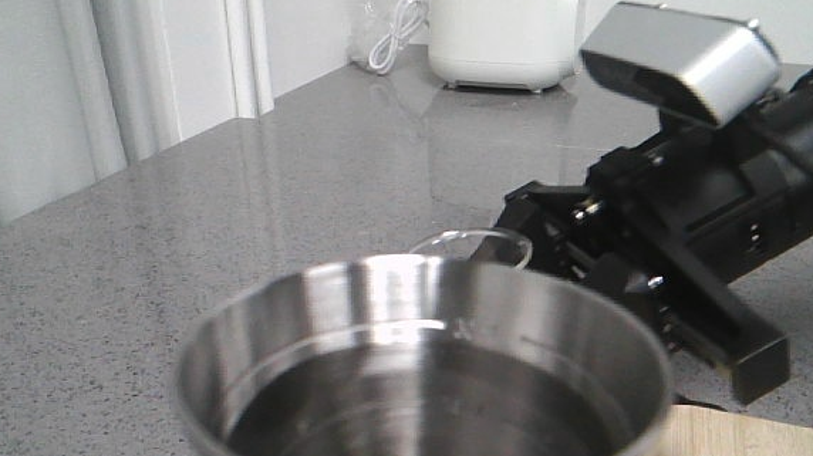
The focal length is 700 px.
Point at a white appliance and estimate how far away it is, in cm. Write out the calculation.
Pixel: (502, 30)
Endpoints: (431, 34), (579, 34)
Apparent size = 579 - 431 = 148 px
True size ≈ 20.3 cm
Depth = focal length · true size / apparent size = 700 · 20.3 / 148 = 96.0 cm
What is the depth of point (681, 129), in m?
0.278
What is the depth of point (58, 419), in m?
0.344
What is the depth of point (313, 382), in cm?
9.8
